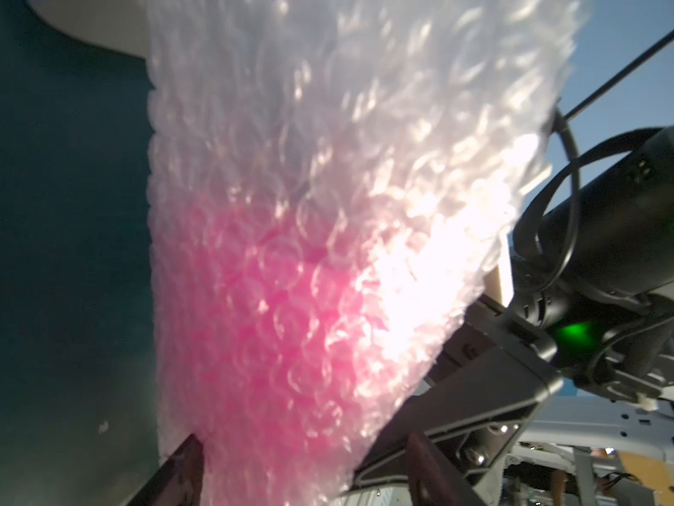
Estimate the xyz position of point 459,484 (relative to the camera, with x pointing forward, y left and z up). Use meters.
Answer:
(0.072, -0.029, -0.053)

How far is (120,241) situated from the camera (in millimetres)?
171

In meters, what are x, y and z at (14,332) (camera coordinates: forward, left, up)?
(0.124, 0.162, -0.038)

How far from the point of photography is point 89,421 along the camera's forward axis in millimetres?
145

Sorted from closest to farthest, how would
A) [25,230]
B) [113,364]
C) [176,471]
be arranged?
[176,471] < [25,230] < [113,364]

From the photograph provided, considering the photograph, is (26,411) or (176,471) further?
(26,411)

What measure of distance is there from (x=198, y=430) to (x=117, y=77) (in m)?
0.223

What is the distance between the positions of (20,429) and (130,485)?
0.230 ft

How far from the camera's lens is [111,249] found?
6.54 inches

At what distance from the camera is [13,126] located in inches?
5.28

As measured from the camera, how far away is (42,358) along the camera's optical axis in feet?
0.432

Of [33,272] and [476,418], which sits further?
[33,272]

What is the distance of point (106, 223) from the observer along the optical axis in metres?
0.166

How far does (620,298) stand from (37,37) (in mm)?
341

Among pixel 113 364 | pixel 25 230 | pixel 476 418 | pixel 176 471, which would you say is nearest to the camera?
pixel 176 471

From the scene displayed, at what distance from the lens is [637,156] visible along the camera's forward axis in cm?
15.0

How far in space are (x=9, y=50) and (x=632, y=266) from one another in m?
0.334

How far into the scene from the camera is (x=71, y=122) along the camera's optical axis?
6.18 inches

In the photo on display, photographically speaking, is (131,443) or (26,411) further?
(131,443)

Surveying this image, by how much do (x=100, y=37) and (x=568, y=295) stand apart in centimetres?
32.3

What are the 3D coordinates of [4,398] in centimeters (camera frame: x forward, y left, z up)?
(11.8, 16.1, -6.6)

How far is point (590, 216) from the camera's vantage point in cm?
15.9

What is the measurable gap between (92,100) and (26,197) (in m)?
0.073
